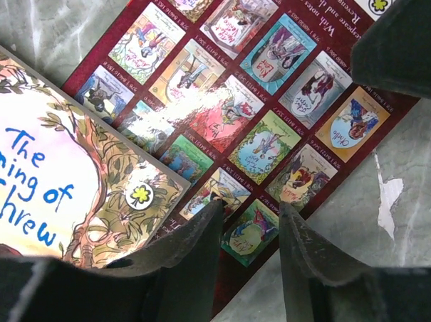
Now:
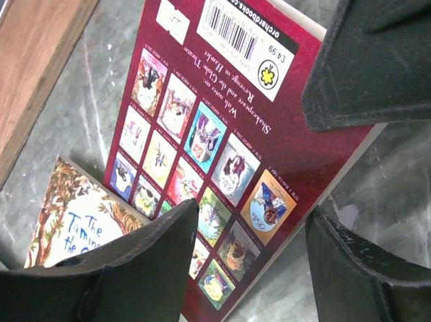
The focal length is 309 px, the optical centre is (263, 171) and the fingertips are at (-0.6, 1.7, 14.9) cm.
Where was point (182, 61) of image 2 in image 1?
out of view
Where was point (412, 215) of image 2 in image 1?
out of view
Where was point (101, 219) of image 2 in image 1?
[46, 139]
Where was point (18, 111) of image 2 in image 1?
out of view
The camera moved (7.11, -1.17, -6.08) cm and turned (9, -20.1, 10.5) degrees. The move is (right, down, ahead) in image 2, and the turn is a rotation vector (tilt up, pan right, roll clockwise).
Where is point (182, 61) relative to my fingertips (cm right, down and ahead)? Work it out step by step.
Same point in image 1: out of view, so can't triangulate
Depth: about 15.1 cm
Right of the camera = (x - centre x) * depth / focal length = (182 - 263) * 15.1 / 309 = -4.0 cm
Down from the camera = (y - centre y) * depth / focal length = (61 - 171) * 15.1 / 309 = -5.4 cm
From the fingertips = (right, down, depth) - fingertips = (-4.0, -5.4, 15.1) - (-0.6, 1.7, 14.9) = (-3.4, -7.1, 0.2) cm
Between the fingers? no
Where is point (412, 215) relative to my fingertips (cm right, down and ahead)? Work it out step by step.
Same point in image 1: out of view, so can't triangulate
Depth: about 17.9 cm
Right of the camera = (x - centre x) * depth / focal length = (412 - 263) * 17.9 / 309 = 8.6 cm
Down from the camera = (y - centre y) * depth / focal length = (215 - 171) * 17.9 / 309 = 2.5 cm
From the fingertips = (right, down, depth) - fingertips = (8.6, 2.5, 17.9) - (-0.6, 1.7, 14.9) = (9.2, 0.8, 3.0) cm
Between the fingers? no
